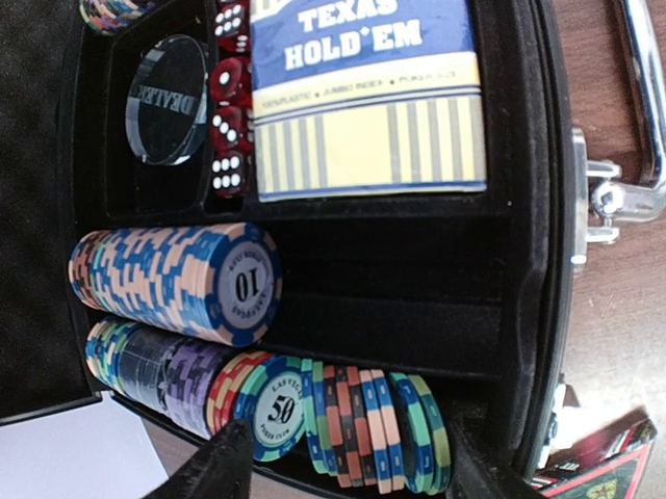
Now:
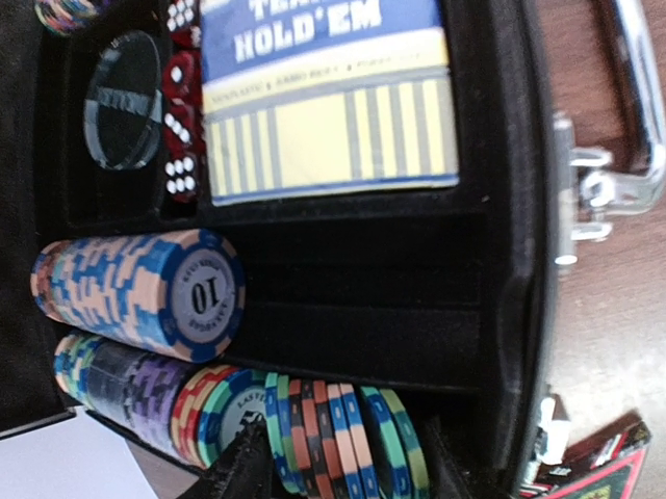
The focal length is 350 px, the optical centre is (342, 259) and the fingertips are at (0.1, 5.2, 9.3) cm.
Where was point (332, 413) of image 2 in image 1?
[365, 395]
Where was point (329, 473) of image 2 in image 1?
[359, 450]
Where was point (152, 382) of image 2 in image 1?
[189, 365]
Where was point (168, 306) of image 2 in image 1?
[214, 292]
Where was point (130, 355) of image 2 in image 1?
[166, 340]
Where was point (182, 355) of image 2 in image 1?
[224, 339]
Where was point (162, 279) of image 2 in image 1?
[211, 266]
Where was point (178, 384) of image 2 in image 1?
[215, 367]
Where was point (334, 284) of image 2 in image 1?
[368, 278]
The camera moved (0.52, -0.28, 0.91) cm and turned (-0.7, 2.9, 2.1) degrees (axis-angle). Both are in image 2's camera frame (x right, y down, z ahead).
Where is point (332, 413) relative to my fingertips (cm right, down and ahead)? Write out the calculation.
Same point in image 1: (365, 395)
Lens distortion: too large to triangulate
Estimated depth ≈ 8.1 cm
Right of the camera ≈ -0.3 cm
Down from the camera ≈ 3.8 cm
Offset = (right, down, depth) − fingertips = (-0.3, 3.8, 8.1) − (0.1, 5.2, 9.3) = (-0.4, -1.4, -1.2) cm
Between the fingers? no
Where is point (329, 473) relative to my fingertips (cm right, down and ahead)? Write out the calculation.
Same point in image 1: (359, 450)
Lens distortion: too large to triangulate
Estimated depth ≈ 7.4 cm
Right of the camera ≈ -0.3 cm
Down from the camera ≈ 5.2 cm
Offset = (right, down, depth) − fingertips = (-0.3, 5.2, 7.4) − (0.1, 5.2, 9.3) = (-0.4, 0.0, -1.9) cm
Between the fingers? yes
